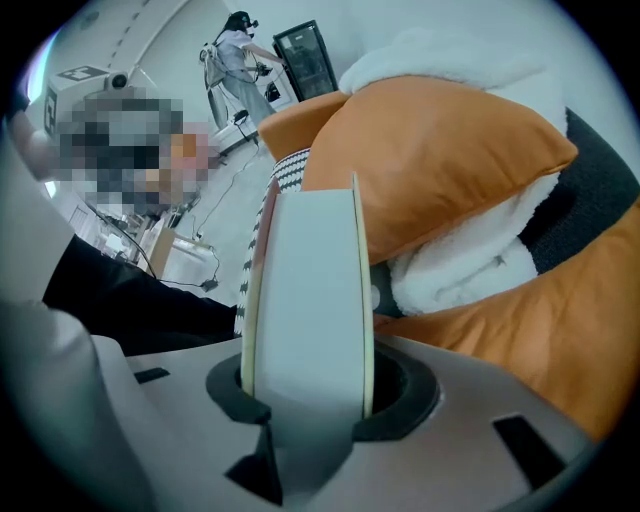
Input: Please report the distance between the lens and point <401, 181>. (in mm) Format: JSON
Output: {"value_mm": 132}
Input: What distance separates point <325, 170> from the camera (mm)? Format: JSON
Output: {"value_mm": 252}
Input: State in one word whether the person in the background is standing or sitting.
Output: Standing
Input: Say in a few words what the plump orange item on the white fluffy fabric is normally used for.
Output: Resting or leaning on comfortably
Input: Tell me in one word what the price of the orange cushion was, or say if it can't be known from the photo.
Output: Unknown
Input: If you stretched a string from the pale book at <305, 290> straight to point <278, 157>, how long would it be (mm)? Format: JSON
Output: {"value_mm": 755}
